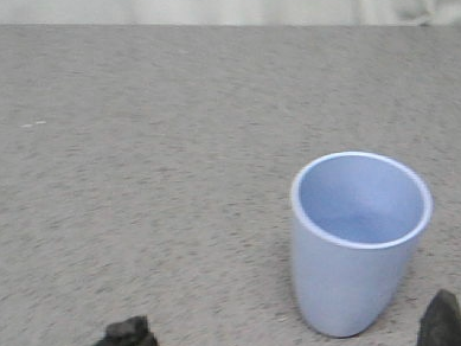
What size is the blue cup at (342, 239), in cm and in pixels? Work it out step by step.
True size ~ 11.7 cm
Opposite edges: (304, 319), (382, 156)
Size in pixels = sqrt((382 - 304)**2 + (319 - 156)**2) = 181 px
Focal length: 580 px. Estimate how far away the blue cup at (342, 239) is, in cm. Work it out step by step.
Distance from the camera = focal length * true size / size in pixels = 580 * 11.7 / 181 = 37.5 cm
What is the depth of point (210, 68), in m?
0.601
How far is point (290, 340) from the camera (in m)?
0.382
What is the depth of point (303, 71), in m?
0.610
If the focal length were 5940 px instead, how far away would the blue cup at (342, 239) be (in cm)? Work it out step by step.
Distance from the camera = focal length * true size / size in pixels = 5940 * 11.7 / 181 = 384.0 cm
